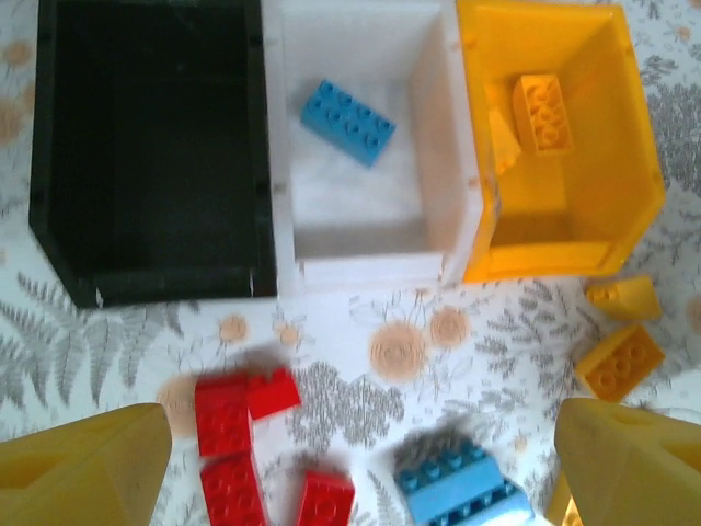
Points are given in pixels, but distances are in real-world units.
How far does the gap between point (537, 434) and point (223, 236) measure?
0.27 meters

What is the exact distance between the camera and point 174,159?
0.994ft

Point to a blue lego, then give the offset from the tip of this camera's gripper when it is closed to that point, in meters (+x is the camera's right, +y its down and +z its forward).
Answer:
[459,488], offset (0.064, 0.106, 0.172)

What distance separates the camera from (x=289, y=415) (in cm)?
28.9

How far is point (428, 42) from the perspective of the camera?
0.950 ft

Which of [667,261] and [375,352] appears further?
[667,261]

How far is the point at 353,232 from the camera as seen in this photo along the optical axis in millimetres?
313

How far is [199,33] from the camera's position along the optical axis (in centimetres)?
27.1

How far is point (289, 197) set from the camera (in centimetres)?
23.6

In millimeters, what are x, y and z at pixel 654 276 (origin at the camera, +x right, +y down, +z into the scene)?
(245, 11, 344)

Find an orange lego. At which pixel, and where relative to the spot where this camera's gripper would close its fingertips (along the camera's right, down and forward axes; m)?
[541, 111], offset (0.143, -0.152, 0.234)

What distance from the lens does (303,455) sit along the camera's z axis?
0.939ft

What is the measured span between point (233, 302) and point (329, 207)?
96 millimetres

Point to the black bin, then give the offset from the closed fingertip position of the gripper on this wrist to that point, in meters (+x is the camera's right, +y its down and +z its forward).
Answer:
(148, 141), offset (-0.149, -0.121, 0.209)

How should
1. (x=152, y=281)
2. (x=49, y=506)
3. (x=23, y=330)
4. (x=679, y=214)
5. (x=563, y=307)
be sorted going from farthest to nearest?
(x=679, y=214) > (x=563, y=307) > (x=23, y=330) > (x=152, y=281) > (x=49, y=506)

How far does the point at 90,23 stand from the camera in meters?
0.26

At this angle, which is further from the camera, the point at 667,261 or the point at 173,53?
the point at 667,261

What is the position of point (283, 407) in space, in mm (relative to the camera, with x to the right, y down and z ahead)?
(-43, 88, 260)

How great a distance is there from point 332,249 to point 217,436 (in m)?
0.14

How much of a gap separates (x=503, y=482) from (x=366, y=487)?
0.09 m
